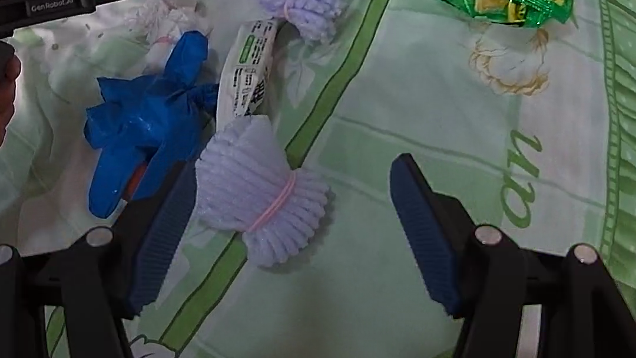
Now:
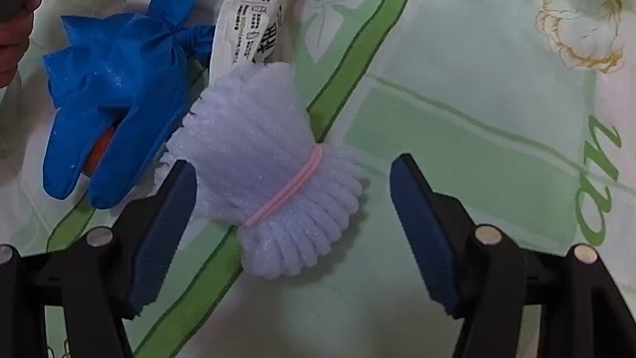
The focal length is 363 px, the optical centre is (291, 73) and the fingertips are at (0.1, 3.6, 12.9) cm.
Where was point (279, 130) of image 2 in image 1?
[264, 164]
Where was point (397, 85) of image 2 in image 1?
[356, 120]
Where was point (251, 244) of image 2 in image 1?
[252, 244]
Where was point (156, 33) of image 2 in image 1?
[174, 91]
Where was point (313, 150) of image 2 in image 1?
[290, 176]
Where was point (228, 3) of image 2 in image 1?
[227, 66]
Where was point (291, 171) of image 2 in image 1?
[274, 194]
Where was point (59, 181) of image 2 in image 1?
[103, 203]
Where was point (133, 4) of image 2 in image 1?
[152, 68]
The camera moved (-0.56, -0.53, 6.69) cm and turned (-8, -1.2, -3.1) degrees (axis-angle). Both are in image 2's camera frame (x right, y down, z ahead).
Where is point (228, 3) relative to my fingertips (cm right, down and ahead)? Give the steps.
Same point in image 1: (227, 66)
Lens distortion: too large to triangulate
Estimated depth ≈ 19.0 cm
Right of the camera ≈ -3.4 cm
Down from the camera ≈ -3.8 cm
Offset = (right, down, depth) - fingertips = (-3.4, -3.8, 19.0) - (0.1, 3.6, 12.9) = (-3.5, -7.4, 6.1) cm
Between the fingers? no
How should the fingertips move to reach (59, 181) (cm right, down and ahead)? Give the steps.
Same point in image 1: (103, 203)
Lens distortion: too large to triangulate
Estimated depth ≈ 15.1 cm
Right of the camera ≈ -11.9 cm
Down from the camera ≈ 5.5 cm
Offset = (right, down, depth) - fingertips = (-11.9, 5.5, 15.1) - (0.1, 3.6, 12.9) = (-12.0, 1.9, 2.2) cm
Between the fingers? no
